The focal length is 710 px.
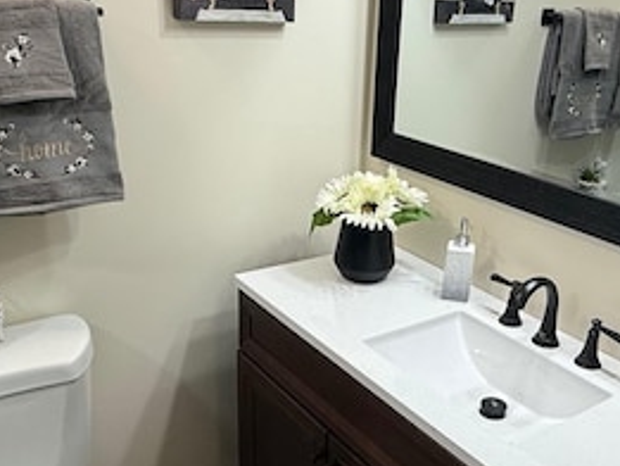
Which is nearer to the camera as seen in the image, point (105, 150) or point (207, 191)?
point (105, 150)

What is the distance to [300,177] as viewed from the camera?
192cm

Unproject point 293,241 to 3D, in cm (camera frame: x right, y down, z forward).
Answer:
(-4, 3, 198)

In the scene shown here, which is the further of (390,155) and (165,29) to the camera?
(390,155)

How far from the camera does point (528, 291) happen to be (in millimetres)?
1449

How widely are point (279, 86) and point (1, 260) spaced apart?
2.47 ft

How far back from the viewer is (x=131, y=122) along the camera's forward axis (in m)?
1.64

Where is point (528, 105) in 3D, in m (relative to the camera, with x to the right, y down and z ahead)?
(0.49, -0.28, 1.55)

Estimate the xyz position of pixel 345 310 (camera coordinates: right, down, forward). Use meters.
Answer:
(0.09, 0.18, 1.58)

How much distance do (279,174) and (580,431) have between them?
3.37 ft

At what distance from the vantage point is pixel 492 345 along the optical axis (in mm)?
1522

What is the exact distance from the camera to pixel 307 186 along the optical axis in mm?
1945

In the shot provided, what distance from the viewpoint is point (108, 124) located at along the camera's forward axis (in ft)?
4.89

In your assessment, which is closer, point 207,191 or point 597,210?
point 597,210

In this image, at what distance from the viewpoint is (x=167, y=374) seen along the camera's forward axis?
1887 millimetres

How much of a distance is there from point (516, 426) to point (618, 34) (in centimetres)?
77

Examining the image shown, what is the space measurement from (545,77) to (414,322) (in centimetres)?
60

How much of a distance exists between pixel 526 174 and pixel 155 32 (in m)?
0.86

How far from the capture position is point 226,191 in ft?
5.96

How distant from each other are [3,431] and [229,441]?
29.8 inches

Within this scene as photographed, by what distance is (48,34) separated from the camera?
139 cm
